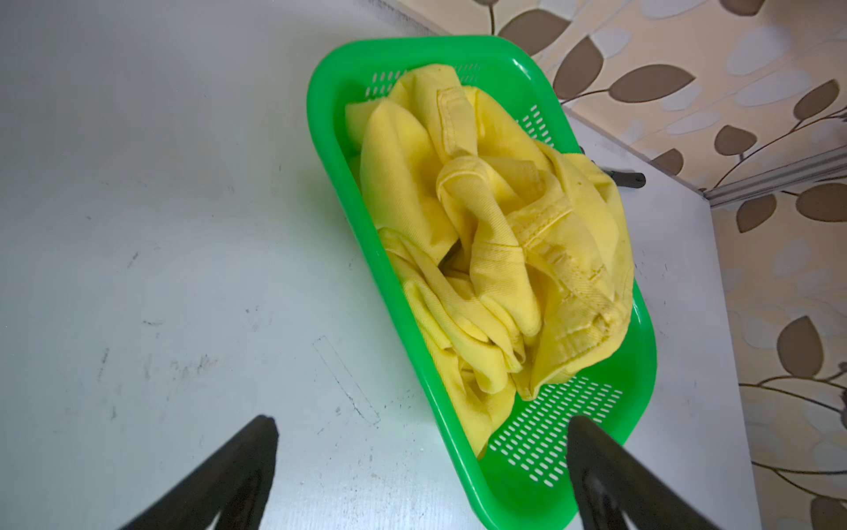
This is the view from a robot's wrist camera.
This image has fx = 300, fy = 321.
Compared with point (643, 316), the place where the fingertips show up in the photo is lower.
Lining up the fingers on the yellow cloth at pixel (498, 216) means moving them 5.4 cm to the right and 2.5 cm up.
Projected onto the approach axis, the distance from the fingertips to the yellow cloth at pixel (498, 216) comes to 13.3 cm.
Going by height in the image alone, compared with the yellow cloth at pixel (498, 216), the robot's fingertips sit lower.
